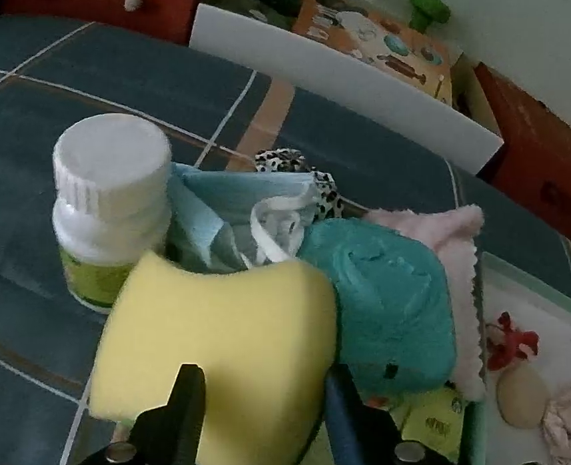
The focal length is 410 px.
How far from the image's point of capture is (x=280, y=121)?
0.37 m

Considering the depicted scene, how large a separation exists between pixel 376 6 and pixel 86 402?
0.74 metres

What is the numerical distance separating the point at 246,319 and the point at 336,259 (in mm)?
69

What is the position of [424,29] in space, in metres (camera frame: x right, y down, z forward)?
(0.247, -0.362, 0.633)

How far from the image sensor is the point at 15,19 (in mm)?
360

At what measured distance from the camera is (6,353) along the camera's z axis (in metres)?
0.18

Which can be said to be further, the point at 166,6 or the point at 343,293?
the point at 166,6

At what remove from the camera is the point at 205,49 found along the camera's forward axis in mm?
453

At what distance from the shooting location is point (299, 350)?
112 mm

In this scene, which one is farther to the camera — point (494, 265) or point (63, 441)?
point (494, 265)

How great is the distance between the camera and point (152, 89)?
33.9 cm

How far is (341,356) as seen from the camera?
15.4cm

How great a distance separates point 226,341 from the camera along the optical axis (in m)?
0.12

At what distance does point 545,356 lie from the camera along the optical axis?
312 millimetres

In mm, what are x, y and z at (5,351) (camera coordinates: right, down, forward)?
(-150, 61, 176)

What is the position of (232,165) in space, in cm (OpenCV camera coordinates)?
(-4.1, -5.2, 31.3)

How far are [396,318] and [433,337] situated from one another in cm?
2.2

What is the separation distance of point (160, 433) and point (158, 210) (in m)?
0.11

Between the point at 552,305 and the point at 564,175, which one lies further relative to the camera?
the point at 564,175

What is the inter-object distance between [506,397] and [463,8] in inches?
26.12

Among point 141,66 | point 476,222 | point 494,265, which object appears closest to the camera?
point 476,222

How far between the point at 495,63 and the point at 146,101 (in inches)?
26.40

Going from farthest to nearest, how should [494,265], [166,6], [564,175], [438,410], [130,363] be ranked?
[564,175] → [166,6] → [494,265] → [438,410] → [130,363]
